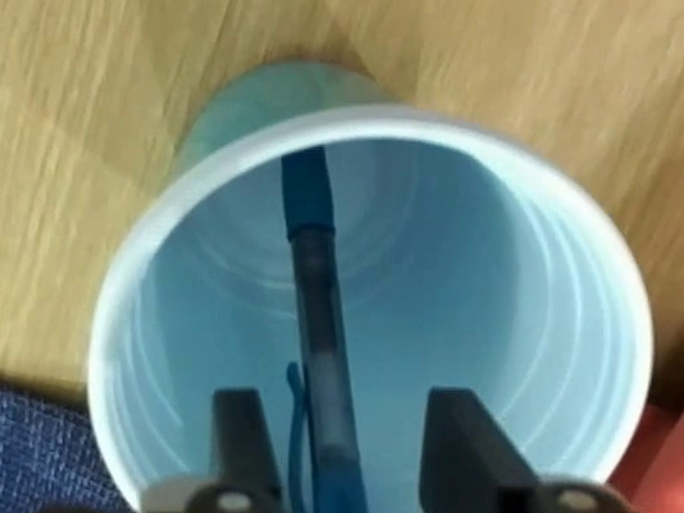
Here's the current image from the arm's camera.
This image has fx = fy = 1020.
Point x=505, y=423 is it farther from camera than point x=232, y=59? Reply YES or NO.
NO
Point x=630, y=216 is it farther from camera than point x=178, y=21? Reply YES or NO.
YES
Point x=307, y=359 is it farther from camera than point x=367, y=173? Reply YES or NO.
NO
